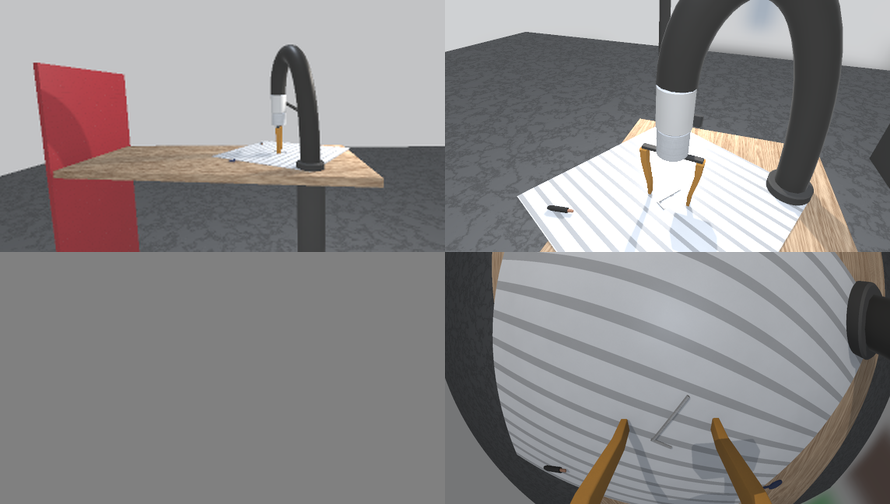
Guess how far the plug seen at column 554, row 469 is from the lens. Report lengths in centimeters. around 18.5 cm
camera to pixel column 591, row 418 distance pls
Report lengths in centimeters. around 14.6 cm
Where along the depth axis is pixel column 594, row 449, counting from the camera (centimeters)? around 16.6 cm
